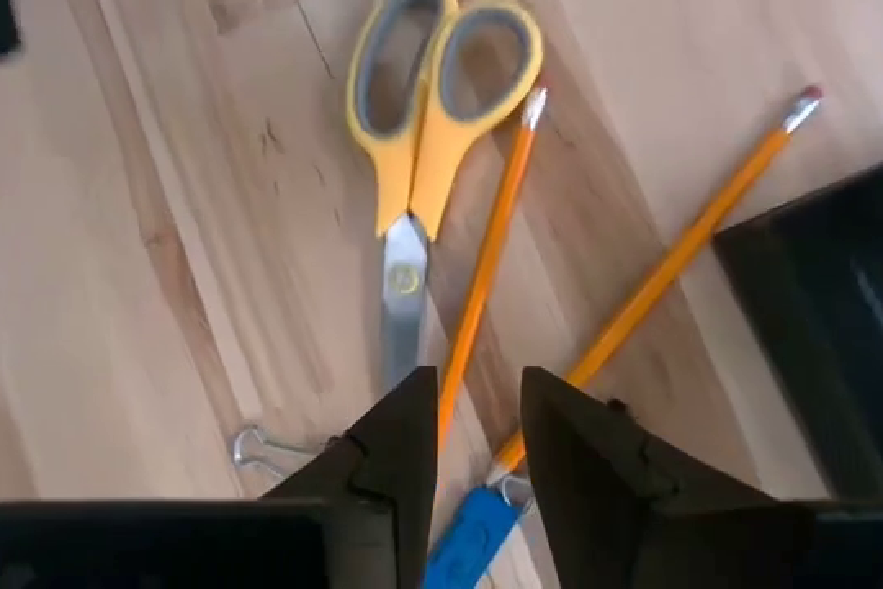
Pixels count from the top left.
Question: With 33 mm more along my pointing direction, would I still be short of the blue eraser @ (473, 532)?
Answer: yep

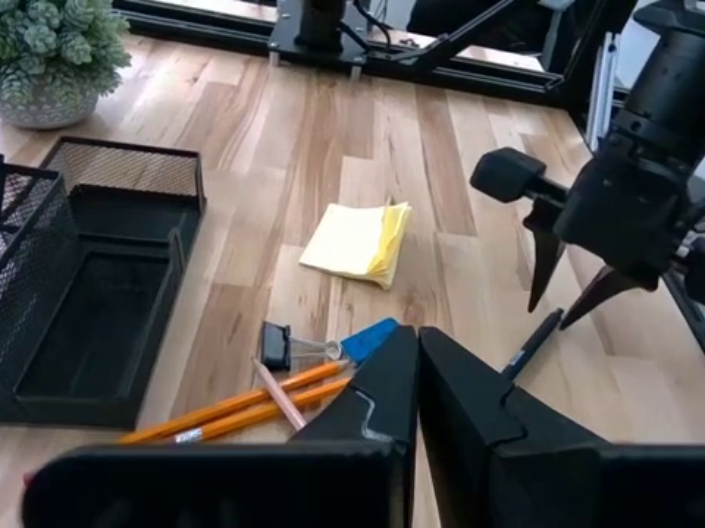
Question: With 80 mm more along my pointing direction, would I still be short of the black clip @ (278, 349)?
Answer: yep

